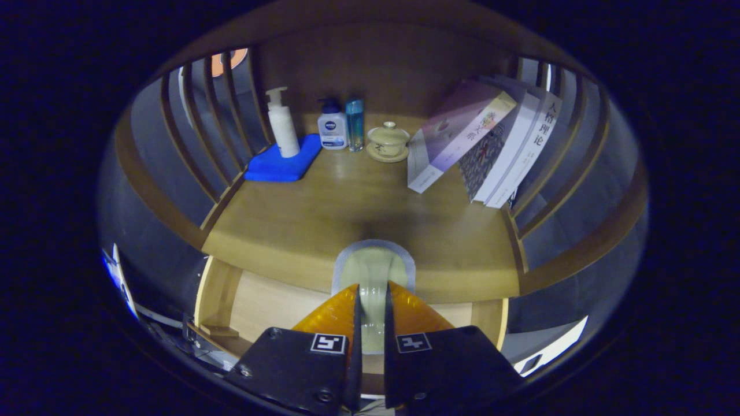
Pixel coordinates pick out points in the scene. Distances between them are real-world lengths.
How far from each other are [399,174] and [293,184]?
0.199 metres

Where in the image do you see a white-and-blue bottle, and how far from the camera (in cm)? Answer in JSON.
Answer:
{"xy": [331, 128], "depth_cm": 33.9}

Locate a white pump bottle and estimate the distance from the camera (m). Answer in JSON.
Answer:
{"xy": [282, 124], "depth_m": 0.291}

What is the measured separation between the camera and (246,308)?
0.251 m

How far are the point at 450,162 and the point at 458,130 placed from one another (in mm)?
57

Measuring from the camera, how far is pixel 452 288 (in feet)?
0.672

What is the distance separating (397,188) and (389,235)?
10.5 cm

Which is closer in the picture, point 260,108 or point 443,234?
point 443,234

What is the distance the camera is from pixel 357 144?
0.376 metres

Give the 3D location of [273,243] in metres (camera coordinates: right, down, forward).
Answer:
(-0.149, 0.056, 0.240)

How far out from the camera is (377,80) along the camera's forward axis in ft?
0.875

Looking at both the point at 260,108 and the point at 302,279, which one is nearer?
the point at 302,279

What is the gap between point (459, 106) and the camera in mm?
218

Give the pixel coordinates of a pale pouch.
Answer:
(374, 271)

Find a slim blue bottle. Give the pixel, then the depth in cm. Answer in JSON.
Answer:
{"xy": [354, 123], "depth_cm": 32.9}

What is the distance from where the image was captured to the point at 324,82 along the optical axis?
10.73 inches

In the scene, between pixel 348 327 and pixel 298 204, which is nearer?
pixel 348 327

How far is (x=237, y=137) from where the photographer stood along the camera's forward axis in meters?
0.270

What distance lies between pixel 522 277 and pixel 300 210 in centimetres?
36.9

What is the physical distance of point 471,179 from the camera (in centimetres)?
30.4

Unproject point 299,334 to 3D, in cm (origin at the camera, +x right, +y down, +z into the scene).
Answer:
(-3.5, 6.6, 6.1)
